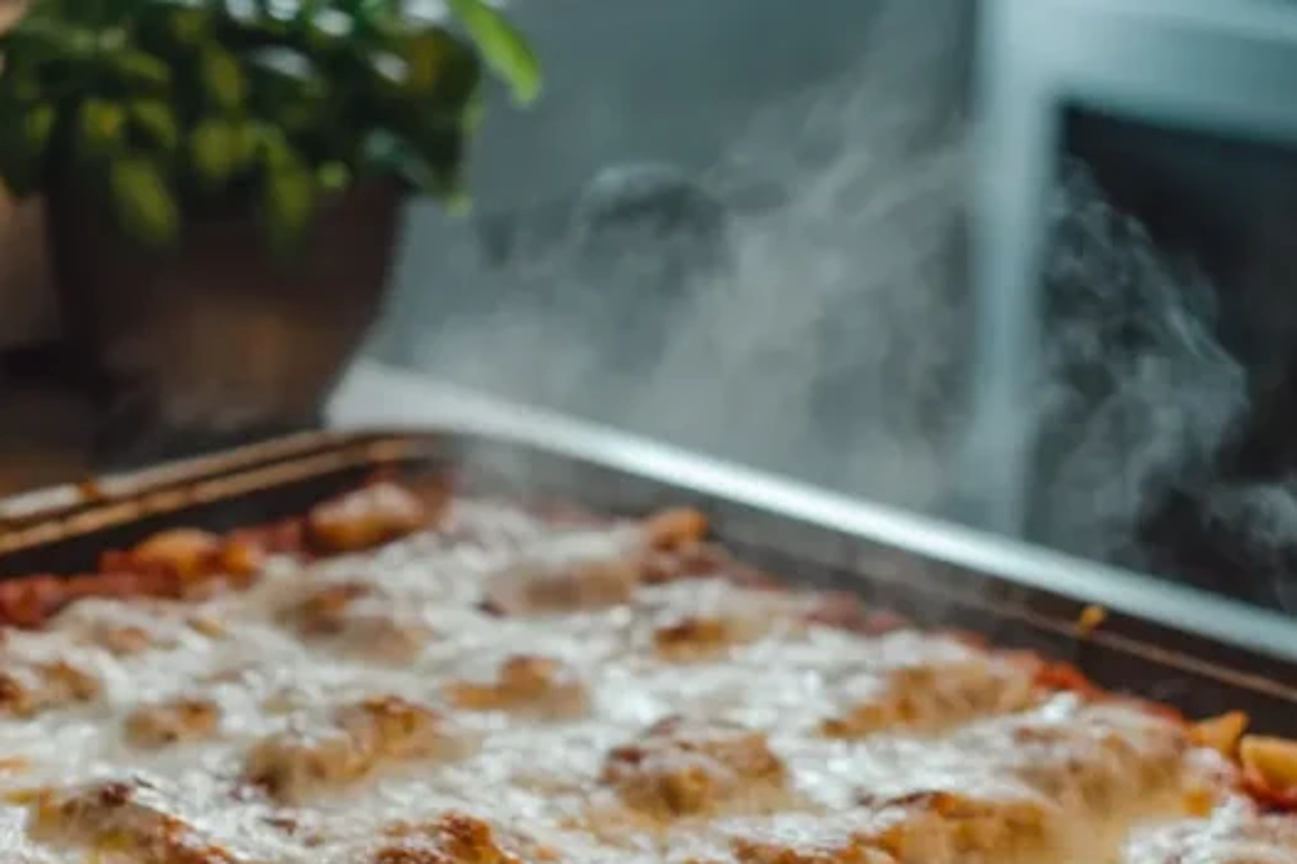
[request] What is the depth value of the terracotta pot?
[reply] The depth is 1.081 m.
